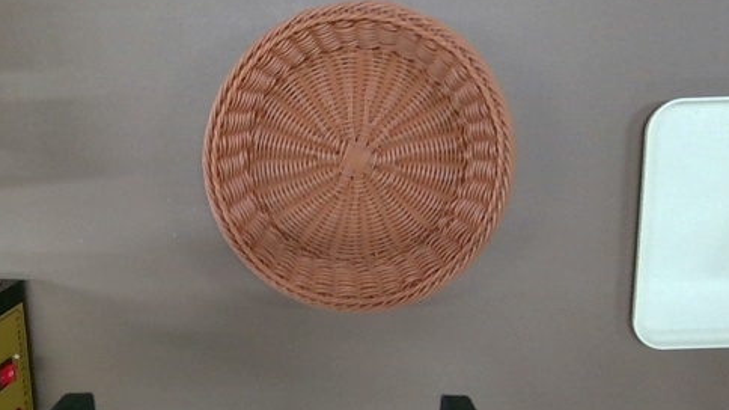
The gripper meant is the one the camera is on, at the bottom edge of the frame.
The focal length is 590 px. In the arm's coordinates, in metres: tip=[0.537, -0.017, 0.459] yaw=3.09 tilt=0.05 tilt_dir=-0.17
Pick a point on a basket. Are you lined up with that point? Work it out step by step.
Basket: pixel (357, 152)
Spot straight below the gripper: (321, 197)
Error right in the image ≈ 0.038 m
Error up in the image ≈ 0.045 m
Image right, in the arm's axes = (cos(yaw), sin(yaw)) = (cos(3.09), sin(3.09)) = (-0.999, 0.052)
Image up, in the arm's axes = (-sin(yaw), cos(yaw)) = (-0.052, -0.999)
Move = error right · image right + error up · image up = 0.038 · (-0.999, 0.052) + 0.045 · (-0.052, -0.999) = (-0.040, -0.043) m
Goal = tip + move = (0.537, -0.017) + (-0.040, -0.043) = (0.497, -0.060) m
Length of the move = √((-0.040)² + (-0.043)²) = 0.059 m
Lined up (within 0.02 m)? 0.059 ≥ 0.02, so no
